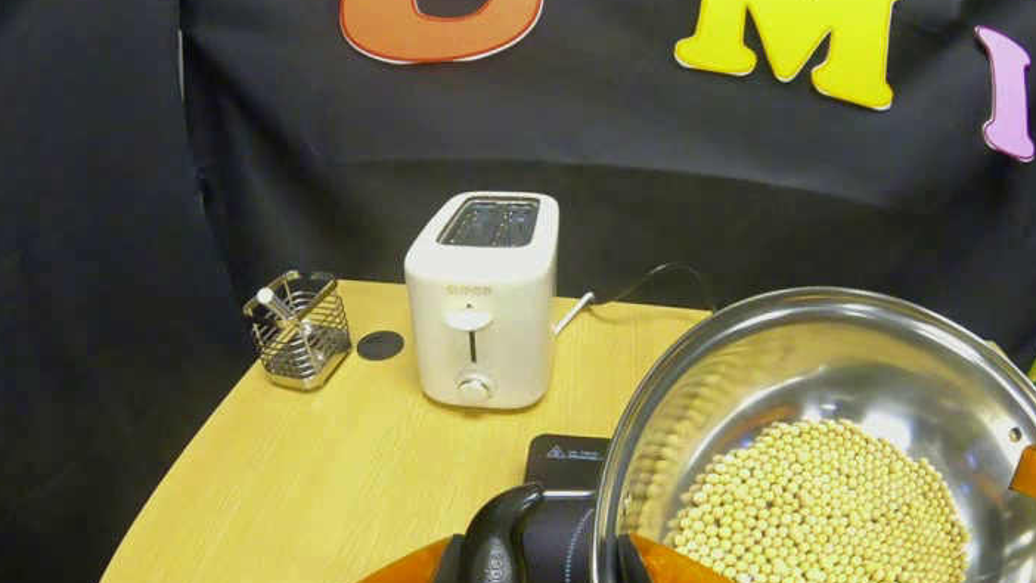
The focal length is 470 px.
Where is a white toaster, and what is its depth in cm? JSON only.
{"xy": [481, 295], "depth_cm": 34.9}
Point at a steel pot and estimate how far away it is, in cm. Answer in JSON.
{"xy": [840, 391], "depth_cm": 22.1}
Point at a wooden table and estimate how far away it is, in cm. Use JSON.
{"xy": [279, 509], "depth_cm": 30.8}
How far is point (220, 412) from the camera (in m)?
0.39
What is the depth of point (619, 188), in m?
0.58
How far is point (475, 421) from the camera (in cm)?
41.7
